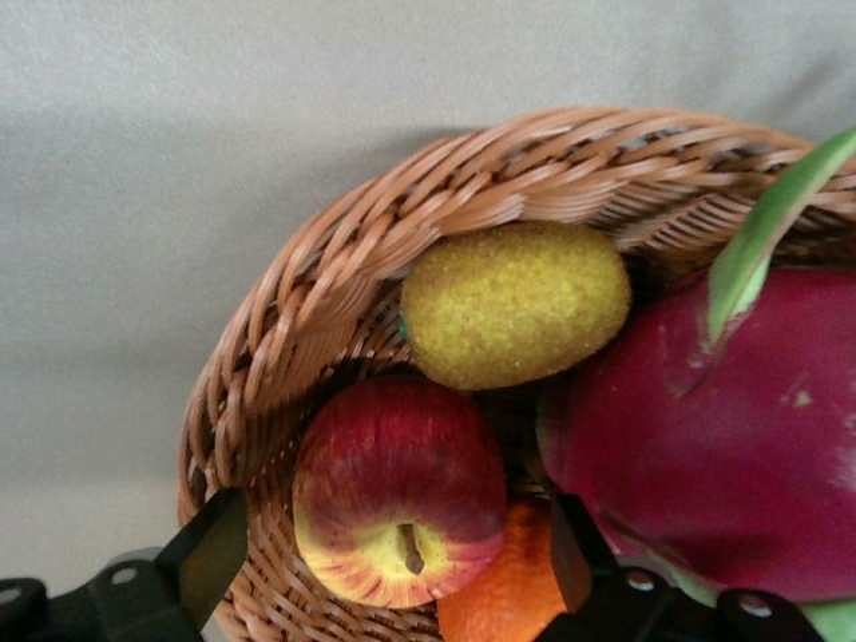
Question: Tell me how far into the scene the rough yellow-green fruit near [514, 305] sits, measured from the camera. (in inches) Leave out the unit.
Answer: 5.3

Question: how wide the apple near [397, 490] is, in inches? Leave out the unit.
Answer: 2.5

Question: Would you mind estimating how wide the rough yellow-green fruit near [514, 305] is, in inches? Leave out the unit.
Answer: 1.7

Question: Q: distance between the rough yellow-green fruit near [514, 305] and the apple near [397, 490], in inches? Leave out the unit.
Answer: 2.4

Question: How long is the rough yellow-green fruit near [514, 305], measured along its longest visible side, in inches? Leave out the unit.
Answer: 2.6

